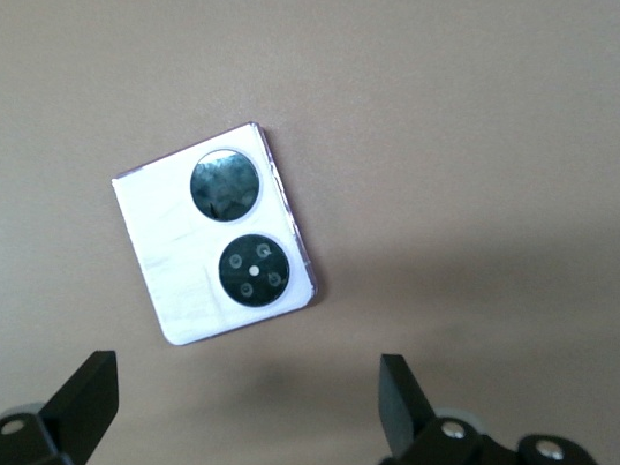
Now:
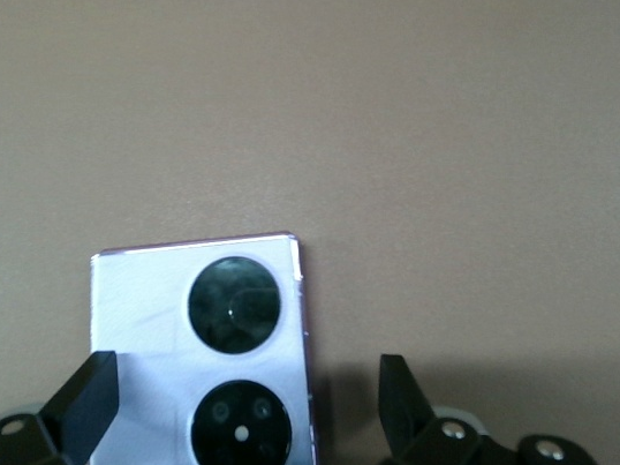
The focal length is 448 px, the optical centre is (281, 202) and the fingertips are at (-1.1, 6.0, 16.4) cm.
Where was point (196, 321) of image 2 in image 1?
[200, 205]
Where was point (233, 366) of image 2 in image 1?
[236, 228]
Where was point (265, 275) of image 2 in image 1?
[241, 158]
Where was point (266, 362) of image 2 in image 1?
[259, 219]
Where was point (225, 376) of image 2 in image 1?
[232, 236]
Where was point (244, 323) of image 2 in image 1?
[235, 196]
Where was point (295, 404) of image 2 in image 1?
[286, 241]
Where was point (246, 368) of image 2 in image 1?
[245, 227]
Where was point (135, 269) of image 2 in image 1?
[147, 180]
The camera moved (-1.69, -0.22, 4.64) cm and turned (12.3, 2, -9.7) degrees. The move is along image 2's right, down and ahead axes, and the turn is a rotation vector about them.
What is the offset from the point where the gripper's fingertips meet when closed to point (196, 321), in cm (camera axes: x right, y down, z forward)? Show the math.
Match in image 1: (200, 205)
Lens distortion: small
With the camera's turn undone = (200, 205) rotated by (-12.3, -2, 9.7) degrees = (174, 287)
Shift in y = 287 − 321 = -34 px
Pixels from centre = 287 − 202 = 85 px
Depth = (focal length × move down − pixels from centre × move ahead) / shift = (448 × (-0.22) − 85 × 4.64) / (-34) = (-98.56 − 394.4) / (-34) = -492.96 / (-34) = 14.5 cm
Right of the camera = (x − centre x) × depth / focal length = (196 − 281) × 14.5 / 448 = -2.8 cm
Down from the camera = (y − centre y) × depth / focal length = (321 − 202) × 14.5 / 448 = 3.9 cm
From the fingertips = (right, down, depth) − fingertips = (-2.8, 3.9, 14.5) − (-1.1, 6.0, 16.4) = (-1.7, -2.1, -1.9) cm
Between the fingers? no
